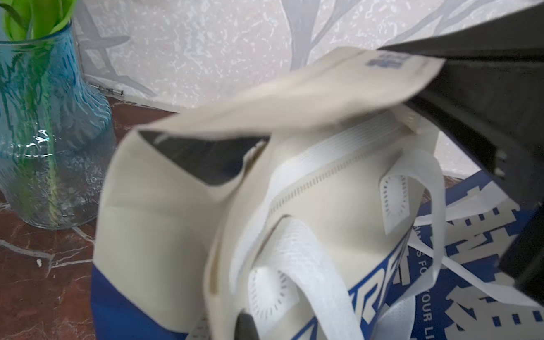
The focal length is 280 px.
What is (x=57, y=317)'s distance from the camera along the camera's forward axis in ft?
0.77

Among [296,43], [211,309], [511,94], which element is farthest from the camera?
[296,43]

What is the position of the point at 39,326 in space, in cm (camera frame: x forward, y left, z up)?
(22.7, 21.4, -13.5)

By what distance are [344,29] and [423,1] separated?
105 millimetres

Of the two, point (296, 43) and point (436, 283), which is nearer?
point (436, 283)

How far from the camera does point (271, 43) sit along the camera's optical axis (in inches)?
17.80

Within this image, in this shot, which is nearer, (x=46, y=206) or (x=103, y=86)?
(x=46, y=206)

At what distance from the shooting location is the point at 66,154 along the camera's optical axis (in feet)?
0.80

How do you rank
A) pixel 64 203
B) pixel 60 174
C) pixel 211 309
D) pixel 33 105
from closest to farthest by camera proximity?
pixel 211 309, pixel 33 105, pixel 60 174, pixel 64 203

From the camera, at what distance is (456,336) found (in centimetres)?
20.5

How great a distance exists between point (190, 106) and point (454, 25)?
435 millimetres

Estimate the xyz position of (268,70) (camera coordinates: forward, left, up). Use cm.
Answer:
(48.0, 1.0, 16.0)

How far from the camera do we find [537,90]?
0.272ft

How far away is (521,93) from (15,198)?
36.5 cm

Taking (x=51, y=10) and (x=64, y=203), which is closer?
(x=51, y=10)

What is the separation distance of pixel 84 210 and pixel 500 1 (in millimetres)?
603

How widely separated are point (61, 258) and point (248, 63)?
1.229 feet

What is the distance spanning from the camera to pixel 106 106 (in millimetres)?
278

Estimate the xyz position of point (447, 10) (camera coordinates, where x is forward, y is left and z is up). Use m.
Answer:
(0.435, -0.245, 0.213)

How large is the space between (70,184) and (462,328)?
0.35 m

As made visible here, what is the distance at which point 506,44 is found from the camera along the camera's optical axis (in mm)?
92

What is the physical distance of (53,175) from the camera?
24.5 centimetres

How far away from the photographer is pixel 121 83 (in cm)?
47.8
